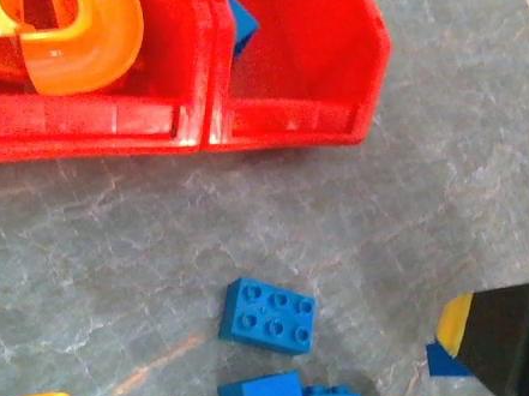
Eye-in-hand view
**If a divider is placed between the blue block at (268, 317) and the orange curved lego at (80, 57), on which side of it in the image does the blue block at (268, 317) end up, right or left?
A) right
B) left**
A) right

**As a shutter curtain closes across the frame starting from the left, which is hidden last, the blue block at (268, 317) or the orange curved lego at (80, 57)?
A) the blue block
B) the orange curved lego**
A) the blue block

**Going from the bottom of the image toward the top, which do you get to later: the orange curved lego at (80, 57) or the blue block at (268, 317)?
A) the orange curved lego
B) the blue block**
A) the orange curved lego

